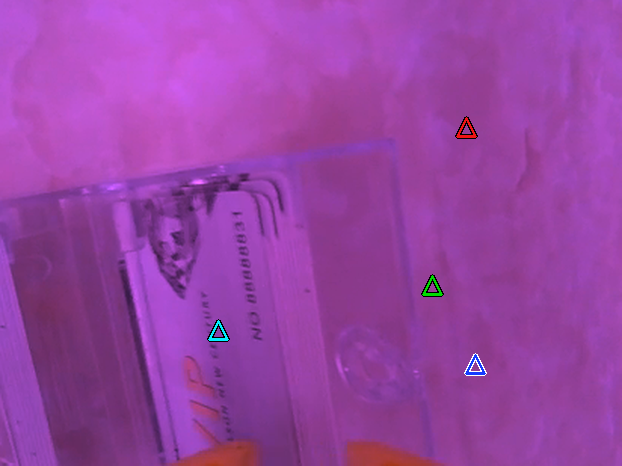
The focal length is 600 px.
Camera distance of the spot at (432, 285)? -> 0.246 metres
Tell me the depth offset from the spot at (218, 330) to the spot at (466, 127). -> 0.132 metres
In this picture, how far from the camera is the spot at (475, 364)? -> 0.260 metres
